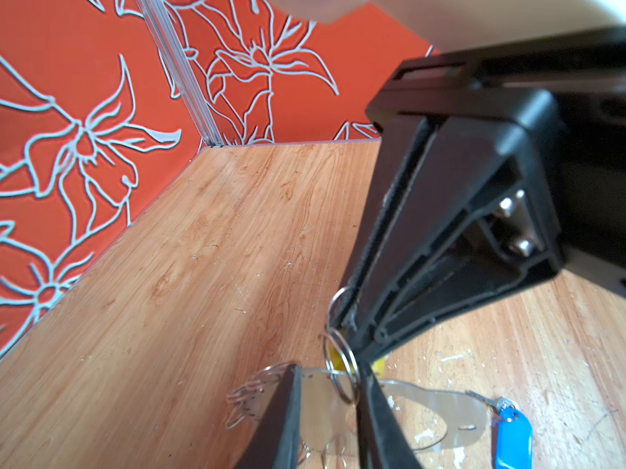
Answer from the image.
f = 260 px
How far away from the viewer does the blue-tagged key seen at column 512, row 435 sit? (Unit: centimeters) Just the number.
19.7

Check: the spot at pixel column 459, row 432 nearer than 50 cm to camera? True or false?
true

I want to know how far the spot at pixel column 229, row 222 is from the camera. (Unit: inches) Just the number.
17.8

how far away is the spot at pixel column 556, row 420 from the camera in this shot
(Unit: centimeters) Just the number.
20.2

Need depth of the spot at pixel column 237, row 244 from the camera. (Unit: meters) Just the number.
0.411

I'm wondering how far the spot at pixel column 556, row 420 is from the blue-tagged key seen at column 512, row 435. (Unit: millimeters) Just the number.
41

